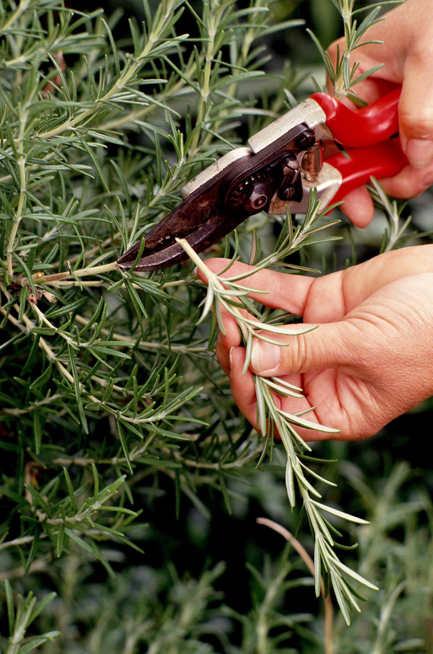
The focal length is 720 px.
### Straight-line distance, the red handle at pixel column 361, row 119 to the shear blade at pixel column 188, row 226?
4.5 in

### How wide is the shear blade at pixel column 188, row 226, so I know how far to open the claw?
0.9 in

### Estimate the red handle at pixel column 361, row 119's real width, not how big it looks in the image.
0.9 in

### i need the depth for the shear blade at pixel column 188, row 226
13.9 in

